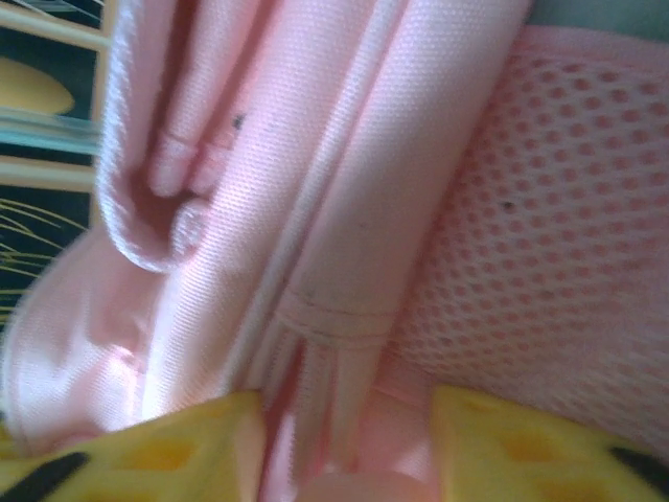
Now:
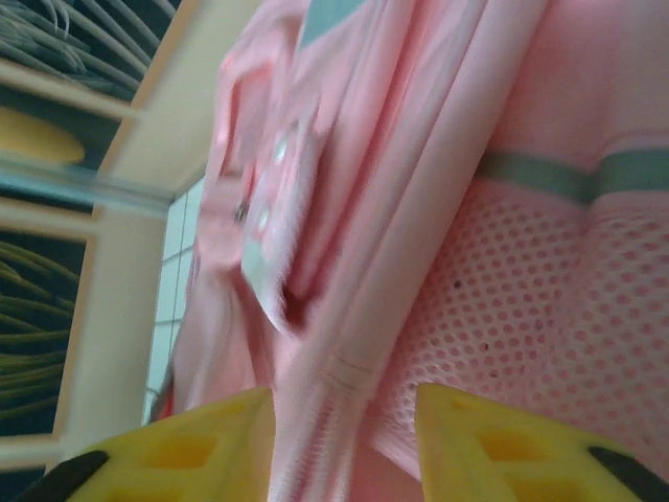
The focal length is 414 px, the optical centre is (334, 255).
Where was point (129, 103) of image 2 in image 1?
[98, 29]
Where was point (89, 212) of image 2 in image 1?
[90, 165]
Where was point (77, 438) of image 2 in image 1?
hidden
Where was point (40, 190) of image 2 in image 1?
[37, 146]
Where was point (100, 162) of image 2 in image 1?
[88, 110]
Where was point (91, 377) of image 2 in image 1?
hidden
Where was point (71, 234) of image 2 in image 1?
[76, 188]
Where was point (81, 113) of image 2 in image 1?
[54, 50]
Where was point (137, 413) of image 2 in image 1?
hidden
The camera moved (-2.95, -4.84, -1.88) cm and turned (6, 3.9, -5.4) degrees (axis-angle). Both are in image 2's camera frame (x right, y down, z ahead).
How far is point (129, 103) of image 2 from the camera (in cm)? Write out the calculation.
Same point in image 1: (98, 29)
Lens distortion: small
Corrected for the turn = (98, 29) rotated by (-6, -3.9, 5.4) degrees = (94, 53)
Parallax in y = 53 - 103 = -50 px
Pixels from centre = 53 - 255 = -202 px
Depth = (focal length · move down - pixels from centre · move ahead) / parallax = (414 · (-4.84) - (-202) · (-1.88)) / (-50) = (-2003.76 - 379.76) / (-50) = -2383.52 / (-50) = 47.7 cm
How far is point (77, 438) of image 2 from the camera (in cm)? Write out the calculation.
Same point in image 1: hidden, so can't triangulate
Depth by eye ≈ 63.6 cm
